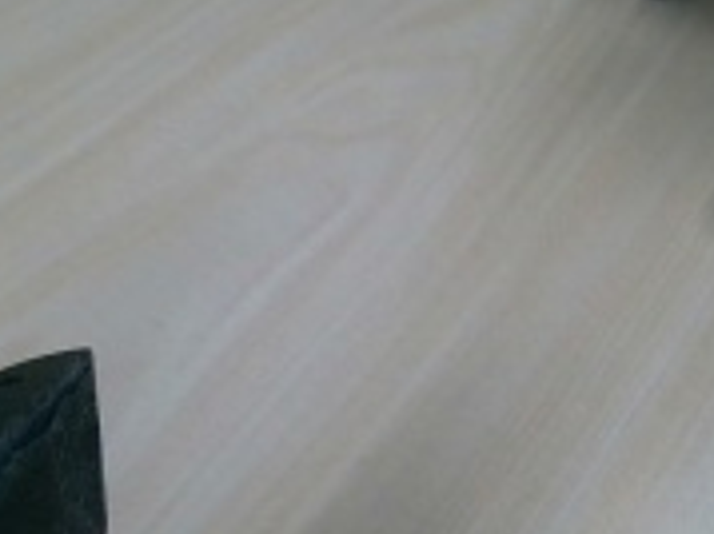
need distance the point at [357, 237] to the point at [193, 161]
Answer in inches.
It's about 1.9 inches.
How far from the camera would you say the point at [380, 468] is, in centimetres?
Approximately 18.9 centimetres.
